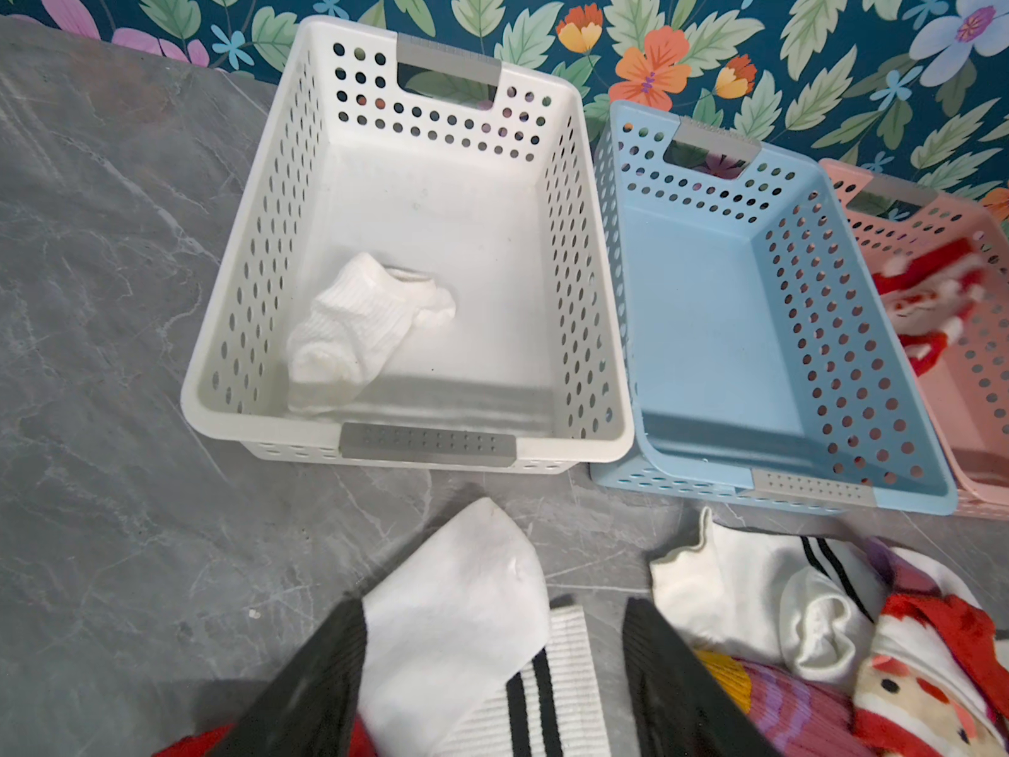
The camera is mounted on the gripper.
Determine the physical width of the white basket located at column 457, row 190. 209 mm
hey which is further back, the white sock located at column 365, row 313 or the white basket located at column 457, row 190 the white basket
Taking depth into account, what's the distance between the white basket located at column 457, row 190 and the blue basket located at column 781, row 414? 329 mm
